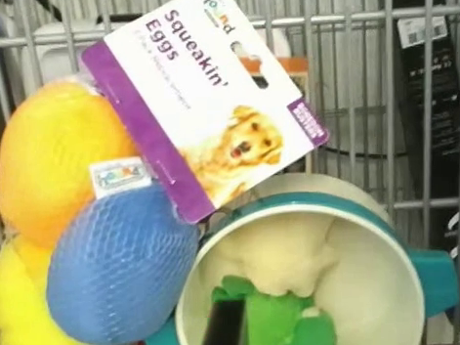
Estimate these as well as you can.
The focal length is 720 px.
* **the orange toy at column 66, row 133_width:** 75 millimetres
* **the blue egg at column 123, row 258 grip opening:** 57 millimetres
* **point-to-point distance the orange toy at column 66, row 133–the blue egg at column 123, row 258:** 63 millimetres
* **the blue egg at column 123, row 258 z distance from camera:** 305 millimetres
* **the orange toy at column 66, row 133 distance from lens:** 316 millimetres
